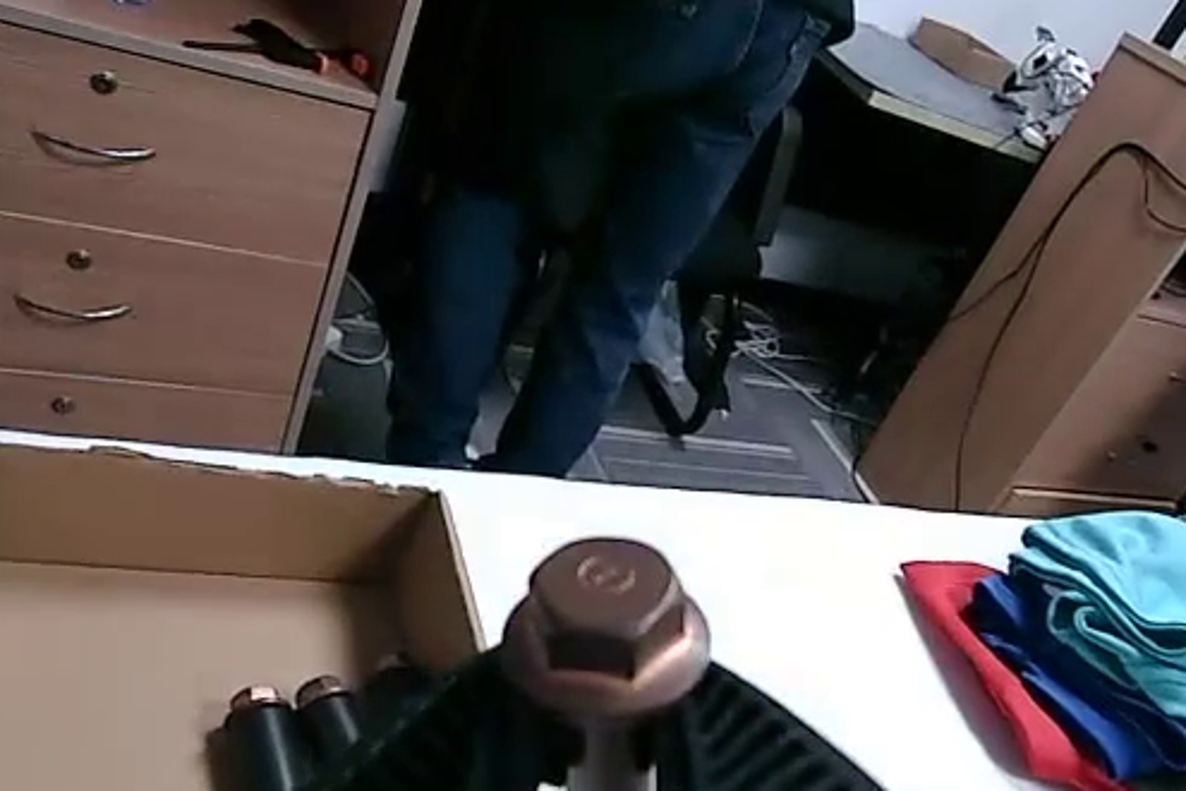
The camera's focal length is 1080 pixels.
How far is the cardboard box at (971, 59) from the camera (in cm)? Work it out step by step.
Real span: about 23.4 cm
Edge pixels: (918, 29), (1006, 79)
Apparent span = sqrt((1006 - 918)^2 + (79 - 29)^2) = 101 px
Depth = focal length * real span / apparent span = 1080 * 23.4 / 101 = 250.2 cm
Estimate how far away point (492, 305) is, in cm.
140.9
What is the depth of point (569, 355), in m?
1.421
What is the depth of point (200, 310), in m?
1.188
